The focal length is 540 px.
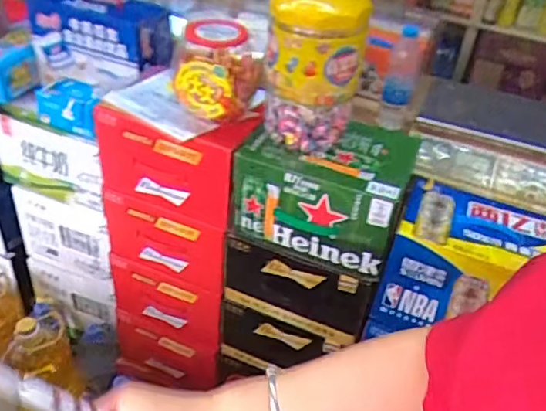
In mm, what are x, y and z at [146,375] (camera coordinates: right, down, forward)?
(-311, 415, 1317)

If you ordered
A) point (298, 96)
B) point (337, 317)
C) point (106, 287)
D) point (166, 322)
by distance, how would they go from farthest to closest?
1. point (106, 287)
2. point (166, 322)
3. point (337, 317)
4. point (298, 96)

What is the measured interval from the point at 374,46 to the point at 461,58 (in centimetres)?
142.1

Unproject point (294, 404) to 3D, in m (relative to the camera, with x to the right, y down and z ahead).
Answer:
(0.017, 0.159, 0.430)

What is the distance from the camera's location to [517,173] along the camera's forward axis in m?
0.97

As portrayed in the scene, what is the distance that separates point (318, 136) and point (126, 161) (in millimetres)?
365

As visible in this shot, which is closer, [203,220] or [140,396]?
[140,396]

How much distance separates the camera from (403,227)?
84.9 centimetres

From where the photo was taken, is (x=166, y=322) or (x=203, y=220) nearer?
(x=203, y=220)

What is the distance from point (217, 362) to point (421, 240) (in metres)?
0.59

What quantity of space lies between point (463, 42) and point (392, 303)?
1.94 metres

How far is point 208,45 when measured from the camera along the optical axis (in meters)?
0.89

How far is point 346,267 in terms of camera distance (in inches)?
35.64

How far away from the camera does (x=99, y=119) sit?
0.99m

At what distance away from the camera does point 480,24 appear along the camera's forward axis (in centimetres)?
233.9

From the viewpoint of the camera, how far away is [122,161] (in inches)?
39.60

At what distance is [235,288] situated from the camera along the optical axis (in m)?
1.05

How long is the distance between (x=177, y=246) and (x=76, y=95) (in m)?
0.40

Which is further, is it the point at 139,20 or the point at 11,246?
the point at 11,246

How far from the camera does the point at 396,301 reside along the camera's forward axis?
0.93 meters

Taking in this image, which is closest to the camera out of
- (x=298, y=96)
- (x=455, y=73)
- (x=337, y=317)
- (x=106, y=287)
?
(x=298, y=96)

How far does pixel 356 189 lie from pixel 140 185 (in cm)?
42.7

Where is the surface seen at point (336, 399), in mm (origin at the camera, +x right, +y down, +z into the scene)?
(50, 153, 424)
